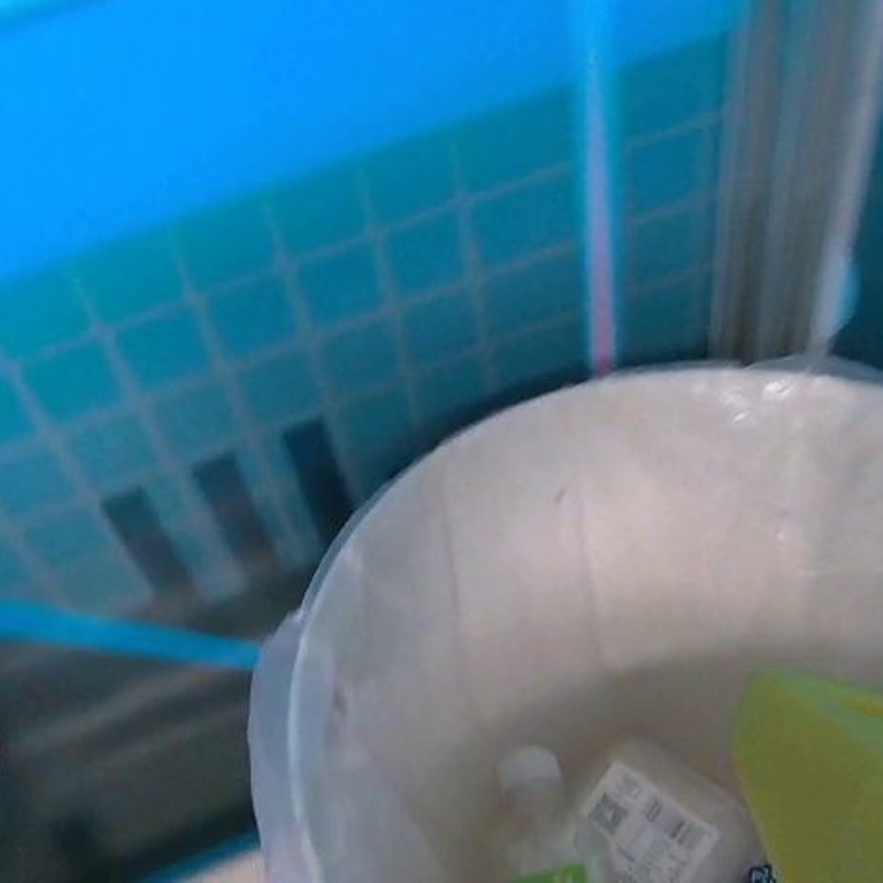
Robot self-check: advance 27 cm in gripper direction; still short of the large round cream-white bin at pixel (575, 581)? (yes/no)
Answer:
No
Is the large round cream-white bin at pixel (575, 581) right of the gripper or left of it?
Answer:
Right
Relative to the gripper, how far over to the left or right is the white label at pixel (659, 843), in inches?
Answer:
6 in to the right
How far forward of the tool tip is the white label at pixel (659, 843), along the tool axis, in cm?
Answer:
17 cm
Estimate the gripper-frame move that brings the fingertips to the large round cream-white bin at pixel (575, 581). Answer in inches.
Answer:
4 in to the right, 6 in down and 8 in forward
